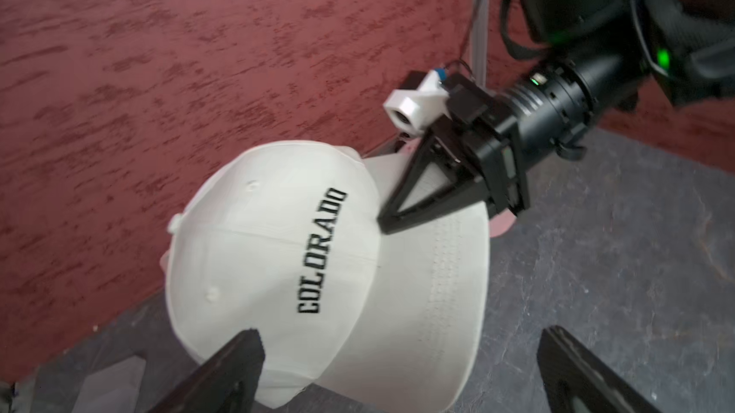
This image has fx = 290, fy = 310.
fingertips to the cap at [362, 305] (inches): 4
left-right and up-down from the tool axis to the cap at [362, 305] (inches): left by 1 / down by 3
